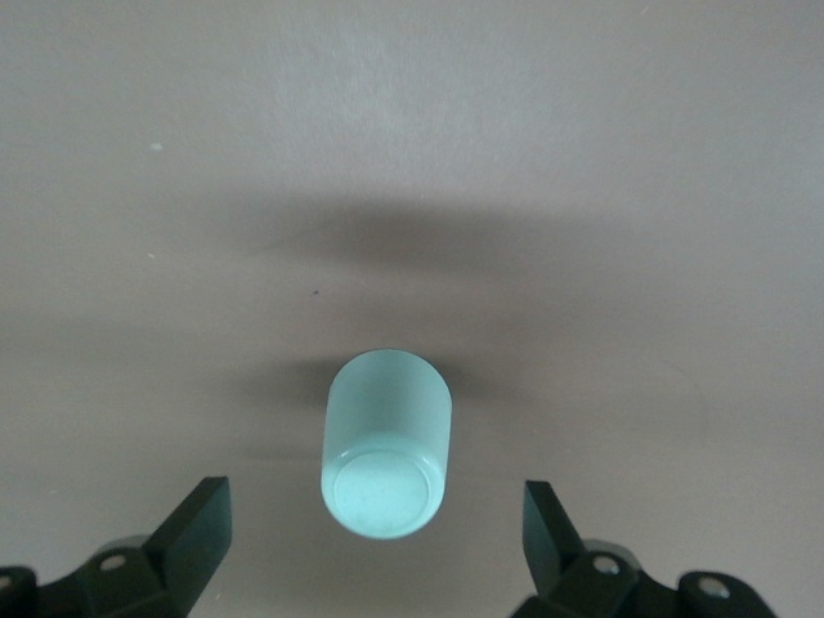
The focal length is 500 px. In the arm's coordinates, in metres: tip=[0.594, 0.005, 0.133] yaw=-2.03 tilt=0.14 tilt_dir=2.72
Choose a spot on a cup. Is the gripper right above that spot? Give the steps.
Cup: at (388, 439)
Going straight down, the gripper lands at: (391, 372)
Gap right in the image: about 0.000 m
Gap up in the image: about -0.010 m
Image right, in the arm's axes = (cos(yaw), sin(yaw)) = (cos(-2.03), sin(-2.03)) = (-0.443, -0.896)
Image up, in the arm's axes = (-sin(yaw), cos(yaw)) = (0.896, -0.443)
Move = gap right * image right + gap up * image up = 0.000 * (-0.443, -0.896) + (-0.010) * (0.896, -0.443) = (-0.009, 0.004) m
New position = tip + move = (0.594, 0.005) + (-0.009, 0.004) = (0.585, 0.009) m
Distance to move = sqrt((-0.009)^2 + 0.004^2) = 0.010 m
Lined up (within 0.02 m)? 0.010 < 0.02, so yes
